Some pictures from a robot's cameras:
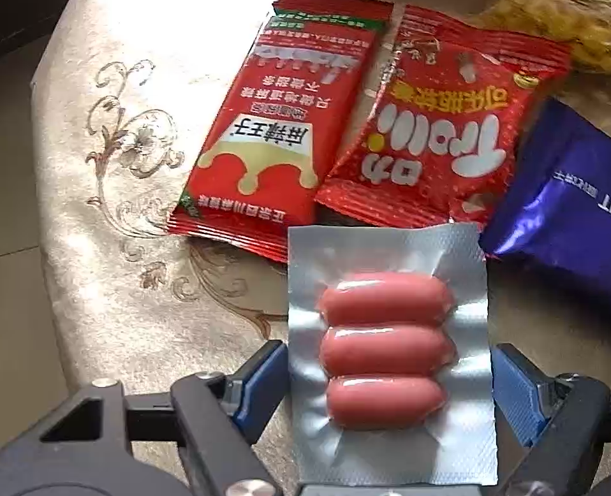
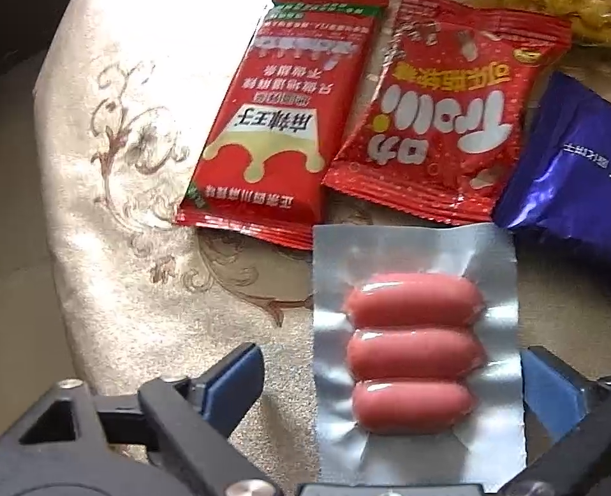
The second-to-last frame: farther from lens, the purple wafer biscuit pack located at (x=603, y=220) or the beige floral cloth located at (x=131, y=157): beige floral cloth
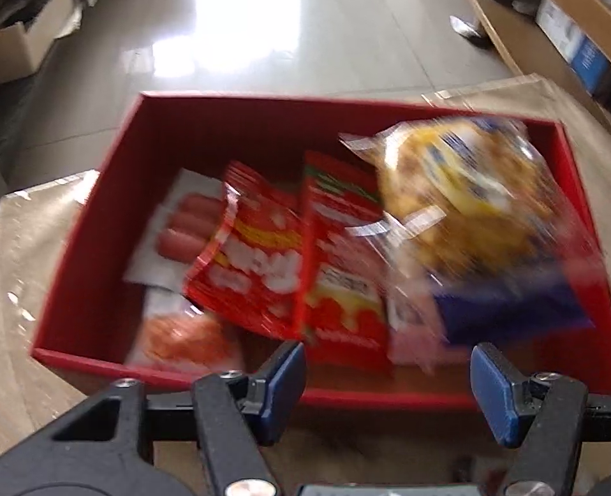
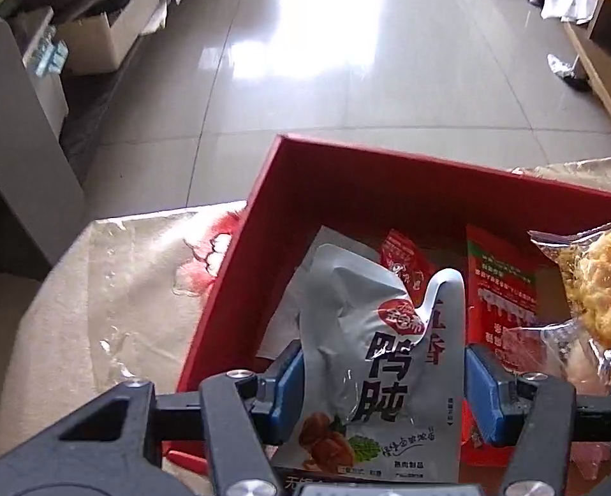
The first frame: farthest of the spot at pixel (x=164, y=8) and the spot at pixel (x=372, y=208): spot at pixel (x=164, y=8)
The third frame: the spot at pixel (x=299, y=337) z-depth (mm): 228
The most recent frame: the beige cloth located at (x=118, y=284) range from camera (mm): 287
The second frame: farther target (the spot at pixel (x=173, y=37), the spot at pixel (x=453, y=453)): spot at pixel (x=173, y=37)
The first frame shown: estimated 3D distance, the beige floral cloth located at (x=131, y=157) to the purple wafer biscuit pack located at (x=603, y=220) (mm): 193
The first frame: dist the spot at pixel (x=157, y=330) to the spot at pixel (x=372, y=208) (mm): 91
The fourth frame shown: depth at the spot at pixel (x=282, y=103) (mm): 796
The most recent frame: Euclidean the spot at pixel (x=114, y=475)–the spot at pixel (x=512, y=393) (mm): 84
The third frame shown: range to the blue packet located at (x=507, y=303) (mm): 197
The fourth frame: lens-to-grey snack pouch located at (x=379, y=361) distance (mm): 135
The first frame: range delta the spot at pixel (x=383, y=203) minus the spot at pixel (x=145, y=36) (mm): -65
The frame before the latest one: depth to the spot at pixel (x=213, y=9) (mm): 983
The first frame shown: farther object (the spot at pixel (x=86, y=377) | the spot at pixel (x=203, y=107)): spot at pixel (x=203, y=107)
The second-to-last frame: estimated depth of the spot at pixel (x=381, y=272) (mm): 258
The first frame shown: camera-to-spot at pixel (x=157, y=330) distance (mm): 171
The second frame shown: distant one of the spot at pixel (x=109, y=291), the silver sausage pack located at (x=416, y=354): spot at pixel (x=109, y=291)
